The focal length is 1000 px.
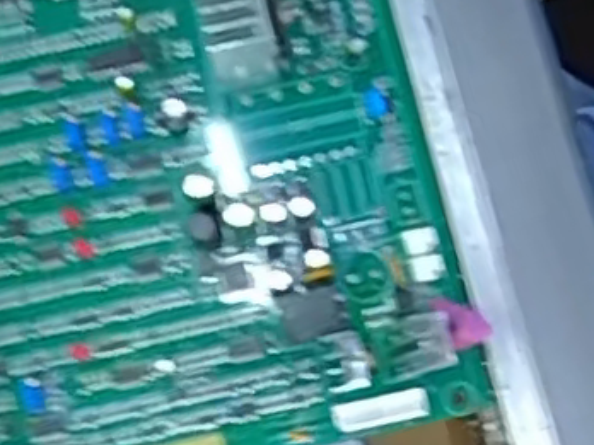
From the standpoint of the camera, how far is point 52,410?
314mm

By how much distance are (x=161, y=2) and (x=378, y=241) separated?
111mm

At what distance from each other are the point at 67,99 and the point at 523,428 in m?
0.183

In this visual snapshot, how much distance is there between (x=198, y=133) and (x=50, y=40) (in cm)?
6.2

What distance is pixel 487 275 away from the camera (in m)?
0.320

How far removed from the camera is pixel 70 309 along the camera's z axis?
32.1 centimetres

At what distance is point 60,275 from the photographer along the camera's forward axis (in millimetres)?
323

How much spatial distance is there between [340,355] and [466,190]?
67mm

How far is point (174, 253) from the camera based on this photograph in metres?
0.324

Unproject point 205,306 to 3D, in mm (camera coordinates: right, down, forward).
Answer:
(-29, 27, 321)

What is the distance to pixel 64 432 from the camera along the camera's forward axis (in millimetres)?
313

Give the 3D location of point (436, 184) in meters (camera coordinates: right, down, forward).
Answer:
(0.046, -0.012, 0.327)

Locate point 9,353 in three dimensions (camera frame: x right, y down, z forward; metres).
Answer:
(-0.092, 0.042, 0.318)

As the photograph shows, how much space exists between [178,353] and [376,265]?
70 mm

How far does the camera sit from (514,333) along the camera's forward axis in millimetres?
314

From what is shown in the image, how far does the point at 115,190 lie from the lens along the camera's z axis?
0.329 m

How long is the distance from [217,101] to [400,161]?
0.064 meters

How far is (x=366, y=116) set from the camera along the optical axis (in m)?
0.334
